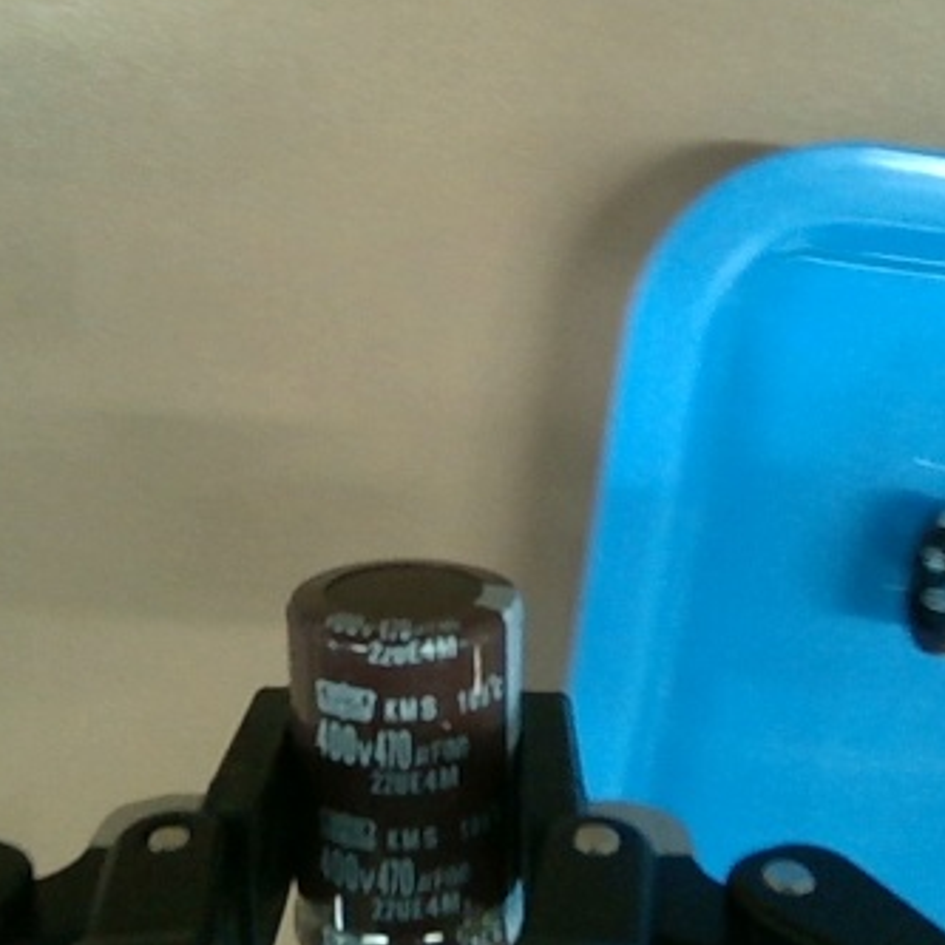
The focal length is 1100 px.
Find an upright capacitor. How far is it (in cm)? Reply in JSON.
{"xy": [407, 773], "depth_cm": 12.9}
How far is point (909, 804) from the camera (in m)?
0.248
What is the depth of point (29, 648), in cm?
25.1
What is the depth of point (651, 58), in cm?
21.2
